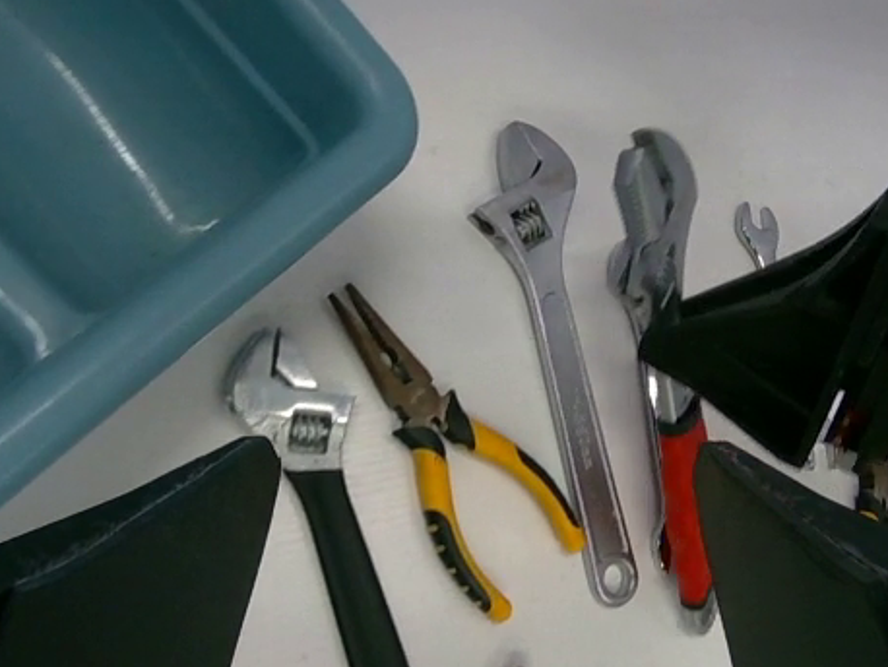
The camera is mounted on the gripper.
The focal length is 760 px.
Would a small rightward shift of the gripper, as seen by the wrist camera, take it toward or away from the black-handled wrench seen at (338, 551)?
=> Away from.
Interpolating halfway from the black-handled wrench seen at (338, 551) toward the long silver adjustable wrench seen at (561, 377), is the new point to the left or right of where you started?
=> Right.
